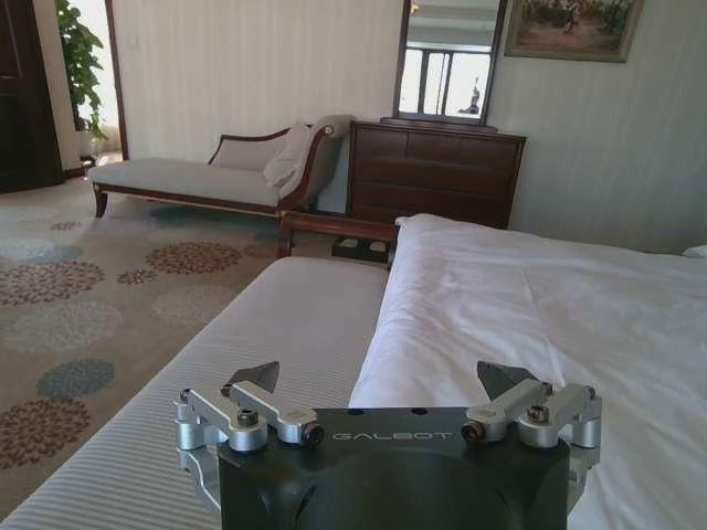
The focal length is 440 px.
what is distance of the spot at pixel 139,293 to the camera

Somewhere near 223.5 cm.

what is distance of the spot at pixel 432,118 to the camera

Somewhere near 328.4 cm.

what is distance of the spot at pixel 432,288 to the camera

Somewhere near 106.6 cm.

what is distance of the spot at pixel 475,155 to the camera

Somewhere near 290.8 cm.

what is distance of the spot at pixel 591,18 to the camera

Somewhere near 290.5 cm.

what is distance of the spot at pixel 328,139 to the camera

Somewhere near 293.7 cm.

